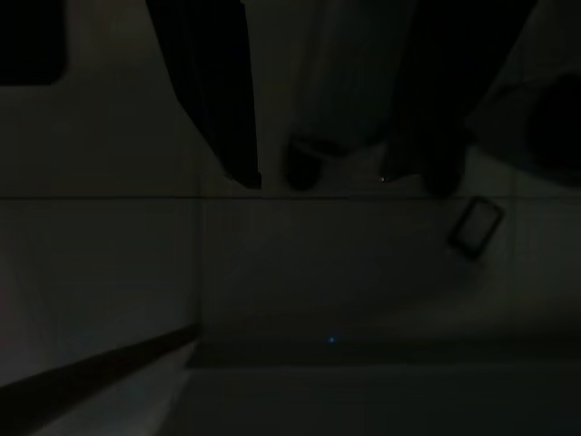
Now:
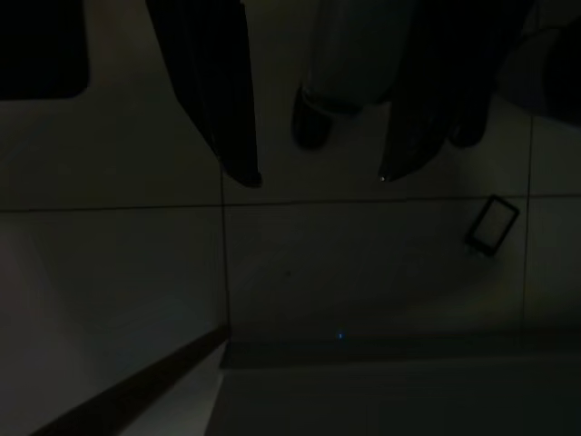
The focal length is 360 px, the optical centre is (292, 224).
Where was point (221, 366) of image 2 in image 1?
[188, 365]
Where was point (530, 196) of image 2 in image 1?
[515, 197]
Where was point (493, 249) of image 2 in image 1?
[476, 252]
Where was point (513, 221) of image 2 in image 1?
[497, 223]
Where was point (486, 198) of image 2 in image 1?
[470, 199]
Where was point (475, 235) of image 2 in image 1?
[458, 237]
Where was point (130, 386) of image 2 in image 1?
[74, 369]
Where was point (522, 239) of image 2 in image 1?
[507, 242]
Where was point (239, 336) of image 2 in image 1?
[211, 337]
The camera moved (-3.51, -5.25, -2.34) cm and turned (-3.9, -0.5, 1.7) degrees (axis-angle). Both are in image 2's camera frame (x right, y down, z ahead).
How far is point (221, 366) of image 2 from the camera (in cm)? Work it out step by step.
Match in image 1: (188, 365)
Lens distortion: small
Corrected for the turn = (188, 365) rotated by (3.9, 0.5, -1.7) degrees = (198, 340)
Parallax in y = 340 - 366 = -26 px
Pixels from centre = 340 - 224 = 116 px
Depth = (focal length * move down - pixels from centre * move ahead) / parallax = (360 * (-5.25) - 116 * (-2.34)) / (-26) = (-1890 - (-271.44)) / (-26) = -1618.56 / (-26) = 62.3 cm
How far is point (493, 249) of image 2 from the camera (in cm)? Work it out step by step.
Match in image 1: (476, 252)
Lens distortion: small
Corrected for the turn = (476, 252) rotated by (3.9, 0.5, -1.7) degrees = (480, 222)
Parallax in y = 222 - 249 = -27 px
Pixels from centre = 222 - 224 = -2 px
Depth = (focal length * move down - pixels from centre * move ahead) / parallax = (360 * (-5.25) - (-2) * (-2.34)) / (-27) = (-1890 - 4.68) / (-27) = -1894.68 / (-27) = 70.2 cm
